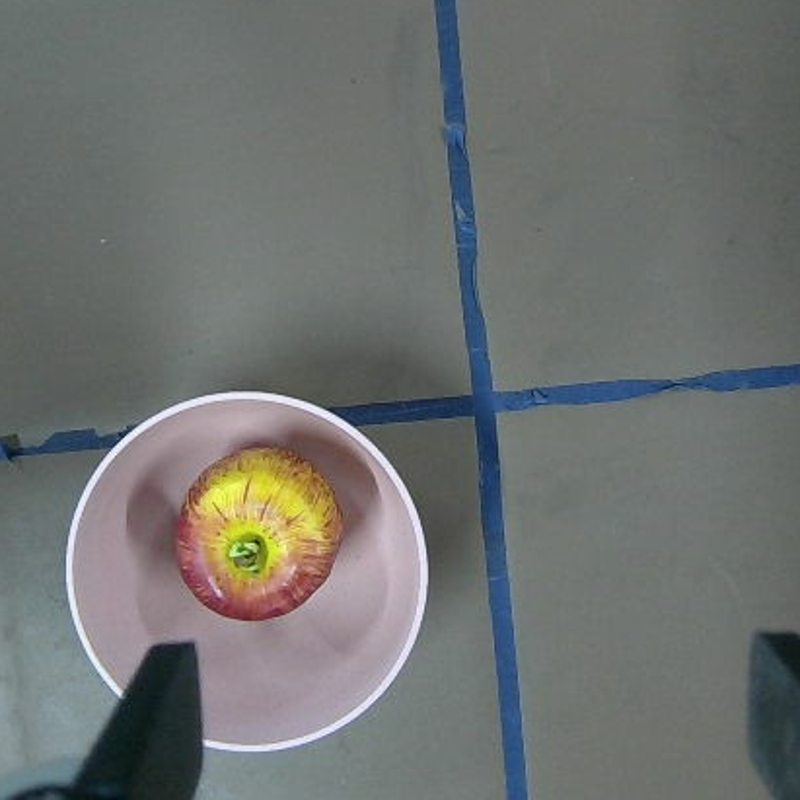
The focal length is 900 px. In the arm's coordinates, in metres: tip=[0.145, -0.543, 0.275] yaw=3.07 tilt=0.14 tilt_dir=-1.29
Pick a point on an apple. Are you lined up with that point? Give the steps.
Apple: pixel (261, 522)
Going straight down, the gripper lands at: (456, 472)
Gap right in the picture ≈ -0.081 m
Gap up in the picture ≈ -0.012 m
Picture right, in the arm's axes = (cos(yaw), sin(yaw)) = (cos(3.07), sin(3.07)) = (-0.997, 0.072)
Picture up, in the arm's axes = (-sin(yaw), cos(yaw)) = (-0.072, -0.997)
Move = gap right × picture right + gap up × picture up = -0.081 × (-0.997, 0.072) + (-0.012) × (-0.072, -0.997) = (0.082, 0.006) m
New position = tip + move = (0.145, -0.543) + (0.082, 0.006) = (0.227, -0.537) m
Distance to move = √(0.082² + 0.006²) = 0.082 m
Lined up (within 0.02 m)? 0.082 ≥ 0.02, so no
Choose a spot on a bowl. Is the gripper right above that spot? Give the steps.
Bowl: pixel (287, 678)
Going straight down, the gripper lands at: (456, 472)
Gap right in the picture ≈ -0.079 m
Gap up in the picture ≈ -0.089 m
Picture right, in the arm's axes = (cos(yaw), sin(yaw)) = (cos(3.07), sin(3.07)) = (-0.997, 0.072)
Picture up, in the arm's axes = (-sin(yaw), cos(yaw)) = (-0.072, -0.997)
Move = gap right × picture right + gap up × picture up = -0.079 × (-0.997, 0.072) + (-0.089) × (-0.072, -0.997) = (0.085, 0.083) m
New position = tip + move = (0.145, -0.543) + (0.085, 0.083) = (0.230, -0.460) m
Distance to move = √(0.085² + 0.083²) = 0.119 m
Lined up (within 0.02 m)? 0.119 ≥ 0.02, so no
